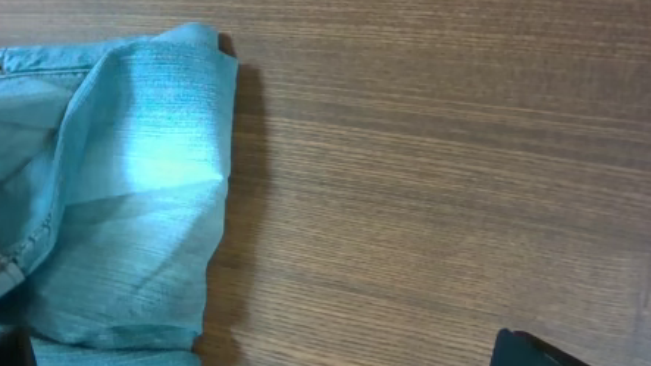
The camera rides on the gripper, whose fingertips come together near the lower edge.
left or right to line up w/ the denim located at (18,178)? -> left
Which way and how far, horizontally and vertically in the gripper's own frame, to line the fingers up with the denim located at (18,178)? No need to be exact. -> left 16 centimetres; down 5 centimetres
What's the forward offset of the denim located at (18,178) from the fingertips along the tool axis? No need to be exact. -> 19 centimetres
